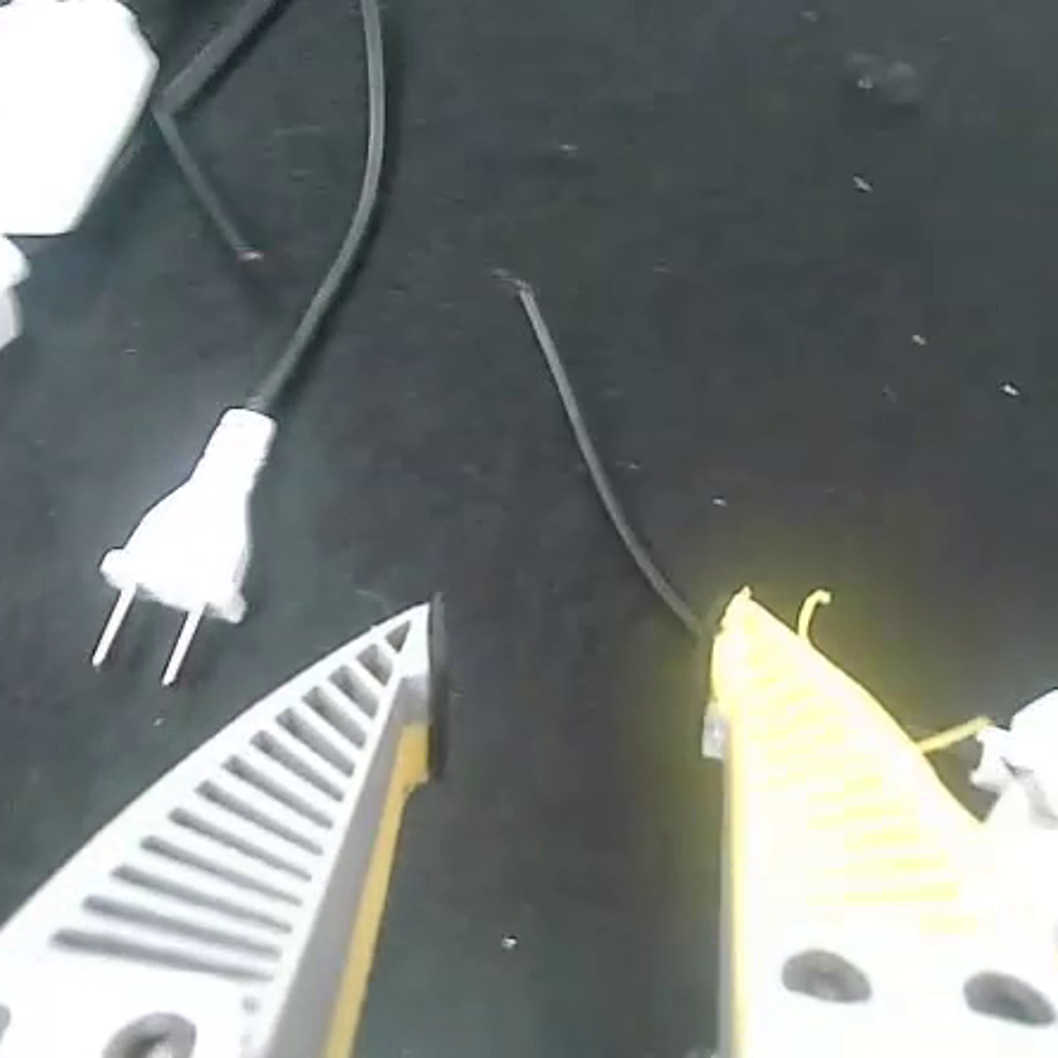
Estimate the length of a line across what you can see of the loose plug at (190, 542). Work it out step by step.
Actual span ≈ 2.1 cm
Opposite edges: (132, 533), (252, 553)
Span in the image = sqrt((252 - 132)^2 + (553 - 533)^2) = 122 px
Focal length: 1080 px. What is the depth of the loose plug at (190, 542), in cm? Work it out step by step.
Depth = focal length * actual span / span in the image = 1080 * 2.1 / 122 = 18.6 cm
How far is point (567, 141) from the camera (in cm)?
26.6
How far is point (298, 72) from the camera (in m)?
0.265
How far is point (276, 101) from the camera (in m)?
0.260
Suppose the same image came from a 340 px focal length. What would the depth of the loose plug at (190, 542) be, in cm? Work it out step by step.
Depth = focal length * actual span / span in the image = 340 * 2.1 / 122 = 5.9 cm
